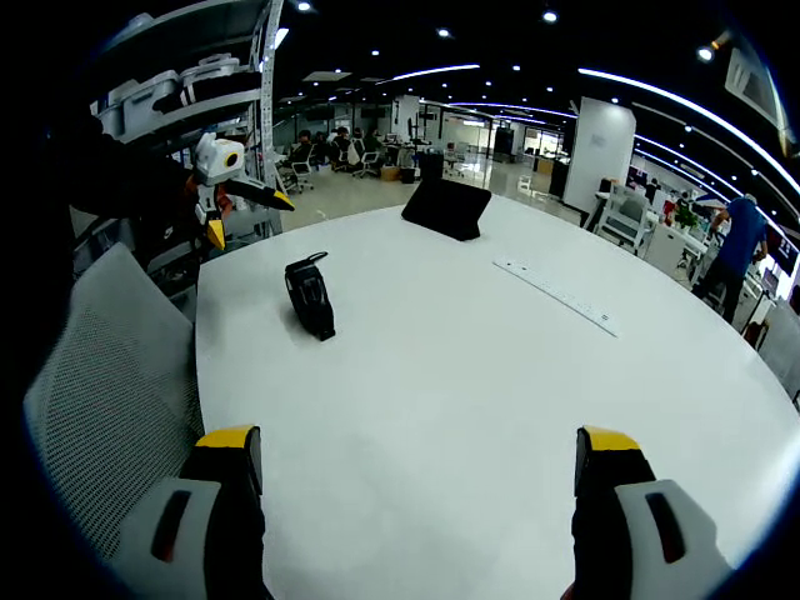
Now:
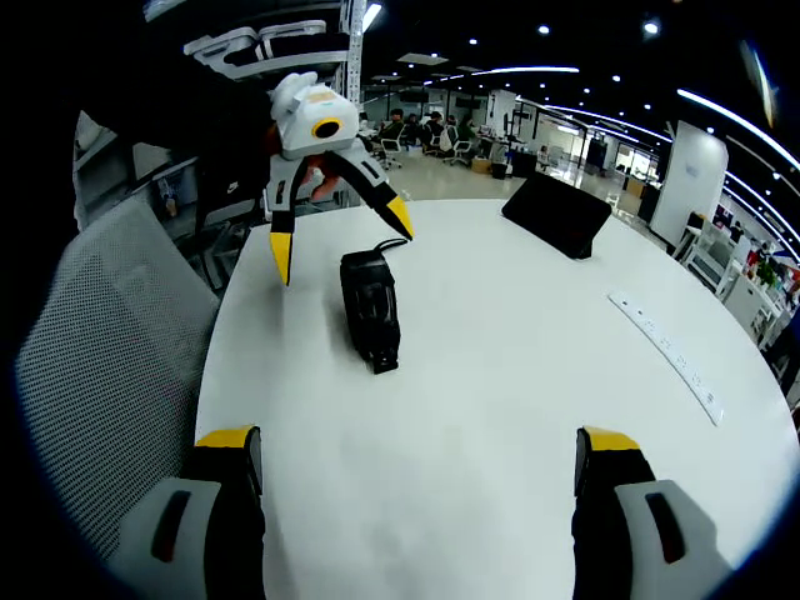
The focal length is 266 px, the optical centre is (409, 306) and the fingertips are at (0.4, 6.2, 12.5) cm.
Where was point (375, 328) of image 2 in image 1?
[316, 308]
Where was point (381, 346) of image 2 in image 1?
[322, 321]
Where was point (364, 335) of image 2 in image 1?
[311, 318]
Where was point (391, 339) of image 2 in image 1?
[328, 316]
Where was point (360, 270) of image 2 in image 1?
[299, 272]
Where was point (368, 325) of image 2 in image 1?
[311, 308]
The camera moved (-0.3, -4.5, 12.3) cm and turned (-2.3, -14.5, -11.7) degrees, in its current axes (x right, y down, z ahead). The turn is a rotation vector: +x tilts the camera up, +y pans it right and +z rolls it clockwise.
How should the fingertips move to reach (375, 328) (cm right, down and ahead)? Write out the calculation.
In image 1: (316, 308)
Lens distortion: small
Without the rotation = (316, 308) rotated by (2.3, 14.5, 11.7) degrees = (389, 286)
Disparity in y = 286 − 328 = -42 px
Pixels from centre = 286 − 306 = -20 px
Depth = (focal length × move down − pixels from centre × move ahead) / disparity = (266 × (-4.5) − (-20) × 12.3) / (-42) = (-1197 − (-246)) / (-42) = -951 / (-42) = 22.6 cm
Right of the camera = (x − centre x) × depth / focal length = (375 − 409) × 22.6 / 266 = -2.9 cm
Down from the camera = (y − centre y) × depth / focal length = (328 − 306) × 22.6 / 266 = 1.9 cm
From the fingertips = (right, down, depth) − fingertips = (-2.9, 1.9, 22.6) − (0.4, 6.2, 12.5) = (-3.3, -4.3, 10.1) cm
Between the fingers? no
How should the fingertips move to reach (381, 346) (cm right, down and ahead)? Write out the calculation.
In image 1: (322, 321)
Lens distortion: small
Without the rotation = (322, 321) rotated by (2.3, 14.5, 11.7) degrees = (392, 299)
Disparity in y = 299 − 346 = -47 px
Pixels from centre = 299 − 306 = -7 px
Depth = (focal length × move down − pixels from centre × move ahead) / disparity = (266 × (-4.5) − (-7) × 12.3) / (-47) = (-1197 − (-86.1)) / (-47) = -1110.9 / (-47) = 23.6 cm
Right of the camera = (x − centre x) × depth / focal length = (381 − 409) × 23.6 / 266 = -2.5 cm
Down from the camera = (y − centre y) × depth / focal length = (346 − 306) × 23.6 / 266 = 3.5 cm
From the fingertips = (right, down, depth) − fingertips = (-2.5, 3.5, 23.6) − (0.4, 6.2, 12.5) = (-2.9, -2.7, 11.1) cm
Between the fingers? no
